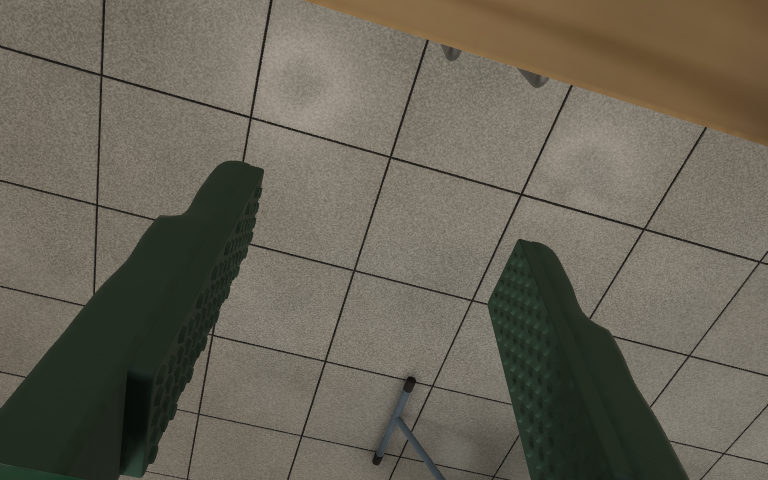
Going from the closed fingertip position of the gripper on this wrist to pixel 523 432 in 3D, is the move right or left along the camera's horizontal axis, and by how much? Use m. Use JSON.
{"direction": "right", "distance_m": 0.028}

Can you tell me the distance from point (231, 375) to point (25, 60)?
37.96 inches

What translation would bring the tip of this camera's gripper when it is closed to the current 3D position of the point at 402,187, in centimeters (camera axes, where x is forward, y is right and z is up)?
(117.2, 4.5, 12.3)

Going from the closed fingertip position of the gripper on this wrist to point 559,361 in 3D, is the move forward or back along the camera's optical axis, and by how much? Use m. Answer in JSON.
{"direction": "back", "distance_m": 0.044}

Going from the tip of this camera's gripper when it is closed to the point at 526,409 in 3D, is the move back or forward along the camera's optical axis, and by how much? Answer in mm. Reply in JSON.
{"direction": "back", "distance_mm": 36}

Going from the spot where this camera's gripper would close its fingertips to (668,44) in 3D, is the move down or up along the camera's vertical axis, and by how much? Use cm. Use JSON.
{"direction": "up", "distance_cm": 11.4}

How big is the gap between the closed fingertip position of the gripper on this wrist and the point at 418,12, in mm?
221

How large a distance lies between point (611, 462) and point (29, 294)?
1.74 meters

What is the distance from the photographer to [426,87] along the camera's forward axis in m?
1.20

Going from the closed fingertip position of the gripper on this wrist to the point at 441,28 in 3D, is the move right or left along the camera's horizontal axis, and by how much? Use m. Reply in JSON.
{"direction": "right", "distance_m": 0.034}

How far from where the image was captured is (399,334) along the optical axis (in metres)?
1.54

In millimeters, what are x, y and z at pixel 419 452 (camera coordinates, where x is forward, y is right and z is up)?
(1589, 103, -617)

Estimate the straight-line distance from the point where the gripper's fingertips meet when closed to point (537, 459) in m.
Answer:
0.07

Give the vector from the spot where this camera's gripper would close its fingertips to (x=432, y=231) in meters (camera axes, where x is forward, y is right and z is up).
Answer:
(1.230, 0.122, 0.018)

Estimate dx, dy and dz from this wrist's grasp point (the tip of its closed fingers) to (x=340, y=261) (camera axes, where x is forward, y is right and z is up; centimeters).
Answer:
(127.9, -11.3, -5.9)

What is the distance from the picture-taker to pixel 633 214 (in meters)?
1.34

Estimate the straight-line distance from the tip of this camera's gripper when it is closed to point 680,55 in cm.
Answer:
28.1

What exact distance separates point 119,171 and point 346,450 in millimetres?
1100

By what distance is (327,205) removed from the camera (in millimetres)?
1345

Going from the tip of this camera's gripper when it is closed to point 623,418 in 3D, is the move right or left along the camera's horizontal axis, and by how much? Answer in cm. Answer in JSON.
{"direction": "right", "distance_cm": 3.9}
